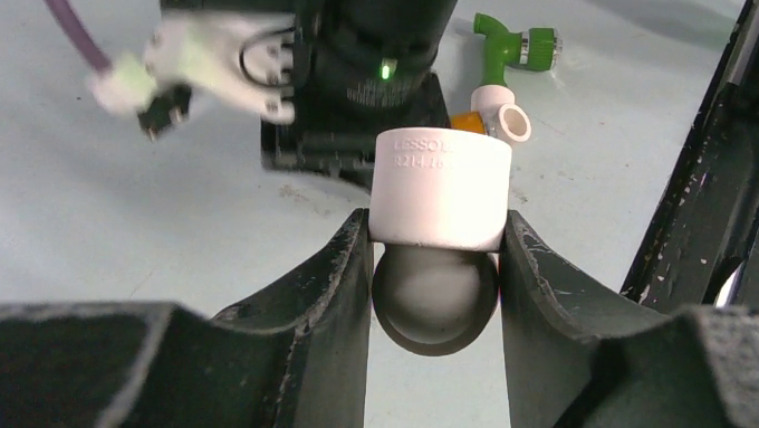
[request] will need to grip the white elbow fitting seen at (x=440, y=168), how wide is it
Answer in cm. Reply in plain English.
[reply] Approximately 3.4 centimeters.
